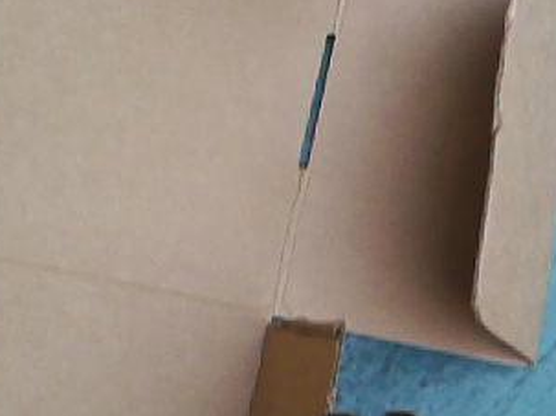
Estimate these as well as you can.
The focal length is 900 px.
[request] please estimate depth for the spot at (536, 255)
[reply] The camera is 13.1 in from the spot at (536, 255).
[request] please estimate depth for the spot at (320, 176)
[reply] The camera is 14.2 in from the spot at (320, 176).
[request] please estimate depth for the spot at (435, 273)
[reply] The camera is 13.9 in from the spot at (435, 273).
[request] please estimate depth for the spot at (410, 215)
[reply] The camera is 14.1 in from the spot at (410, 215).
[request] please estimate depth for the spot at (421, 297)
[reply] The camera is 13.8 in from the spot at (421, 297).
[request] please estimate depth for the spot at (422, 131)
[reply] The camera is 14.5 in from the spot at (422, 131).
